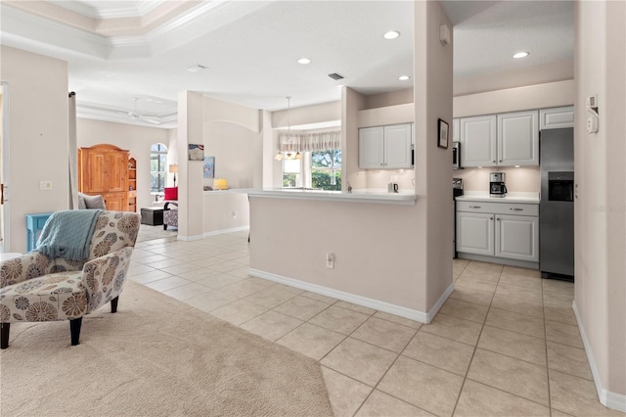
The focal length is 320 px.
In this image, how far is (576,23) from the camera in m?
2.61

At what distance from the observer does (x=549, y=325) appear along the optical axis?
257 cm

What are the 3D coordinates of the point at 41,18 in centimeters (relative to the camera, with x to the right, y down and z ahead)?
(-314, -220, 374)

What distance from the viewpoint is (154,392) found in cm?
176

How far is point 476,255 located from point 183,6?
4.90m

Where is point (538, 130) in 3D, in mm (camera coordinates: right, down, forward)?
(3004, -1036, 4312)

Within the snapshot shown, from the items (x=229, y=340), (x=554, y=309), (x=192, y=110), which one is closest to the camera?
(x=229, y=340)

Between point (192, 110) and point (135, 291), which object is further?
point (192, 110)

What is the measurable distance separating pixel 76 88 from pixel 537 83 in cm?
740

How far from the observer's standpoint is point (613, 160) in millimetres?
1600

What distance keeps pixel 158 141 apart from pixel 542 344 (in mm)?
10255

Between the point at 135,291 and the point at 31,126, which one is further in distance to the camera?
the point at 31,126

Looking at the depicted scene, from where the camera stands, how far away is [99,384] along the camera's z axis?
182 cm

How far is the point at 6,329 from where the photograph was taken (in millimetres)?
2193

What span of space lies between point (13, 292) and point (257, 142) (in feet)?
19.7

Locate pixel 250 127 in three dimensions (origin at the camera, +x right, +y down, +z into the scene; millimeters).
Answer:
(-1442, -1874, 7516)

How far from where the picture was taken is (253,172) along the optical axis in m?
7.90

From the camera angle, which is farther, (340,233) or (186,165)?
(186,165)

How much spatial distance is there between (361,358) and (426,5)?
2.70 m

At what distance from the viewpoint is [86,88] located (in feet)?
20.1

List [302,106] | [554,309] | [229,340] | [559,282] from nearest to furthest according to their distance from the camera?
[229,340] → [554,309] → [559,282] → [302,106]

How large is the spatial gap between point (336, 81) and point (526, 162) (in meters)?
3.07

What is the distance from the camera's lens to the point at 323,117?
275 inches
